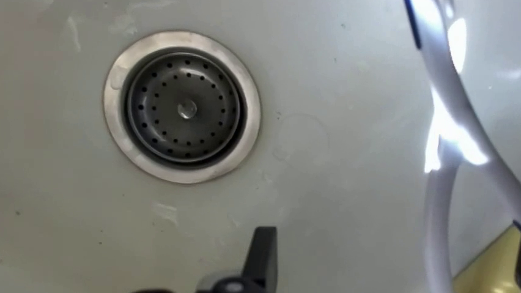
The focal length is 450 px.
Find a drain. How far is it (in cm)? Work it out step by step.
Position in the image: (181, 95)
Opposite edges: (154, 34), (208, 179)
Size in pixels = sqrt((208 - 154)**2 + (179 - 34)**2) = 155 px
Physical size ~ 10.8 cm
Depth = focal length * physical size / size in pixels = 450 * 10.8 / 155 = 31.4 cm
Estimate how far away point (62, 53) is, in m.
0.303
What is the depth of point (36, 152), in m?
0.323
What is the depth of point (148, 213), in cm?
34.4
